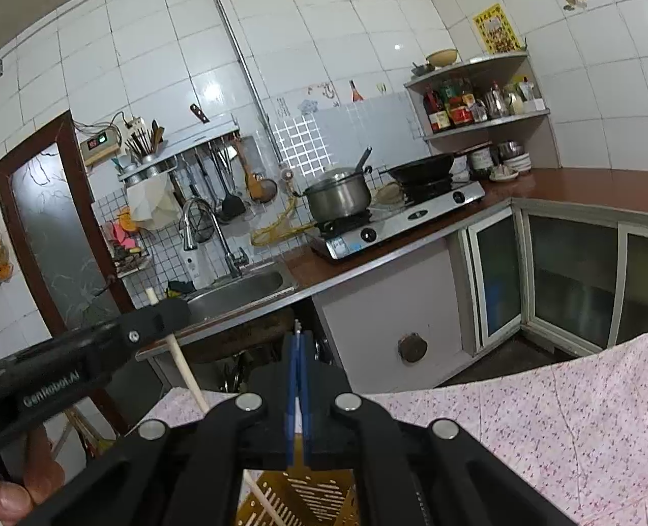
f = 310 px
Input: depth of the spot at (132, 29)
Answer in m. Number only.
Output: 1.047
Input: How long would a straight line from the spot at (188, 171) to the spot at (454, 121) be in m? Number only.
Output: 1.353
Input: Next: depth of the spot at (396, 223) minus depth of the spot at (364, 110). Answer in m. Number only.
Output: -0.401
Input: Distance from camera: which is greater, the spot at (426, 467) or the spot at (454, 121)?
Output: spot at (454, 121)
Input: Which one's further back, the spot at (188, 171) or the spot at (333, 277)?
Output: spot at (188, 171)
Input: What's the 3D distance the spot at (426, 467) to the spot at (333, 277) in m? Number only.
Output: 0.901
